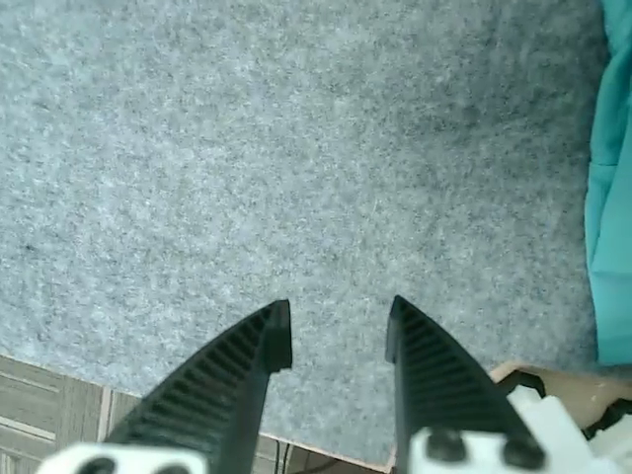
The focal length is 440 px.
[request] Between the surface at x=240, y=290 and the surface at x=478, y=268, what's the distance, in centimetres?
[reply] approx. 12.5cm
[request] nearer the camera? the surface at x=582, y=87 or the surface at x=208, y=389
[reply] the surface at x=208, y=389
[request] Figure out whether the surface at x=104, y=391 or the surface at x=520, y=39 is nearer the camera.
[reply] the surface at x=520, y=39
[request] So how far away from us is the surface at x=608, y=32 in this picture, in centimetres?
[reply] approx. 18.2cm
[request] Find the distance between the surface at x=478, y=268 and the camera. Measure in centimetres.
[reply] approx. 22.0cm
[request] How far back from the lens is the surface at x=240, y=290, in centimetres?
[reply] approx. 24.5cm
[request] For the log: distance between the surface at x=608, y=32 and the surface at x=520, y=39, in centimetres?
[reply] approx. 3.4cm
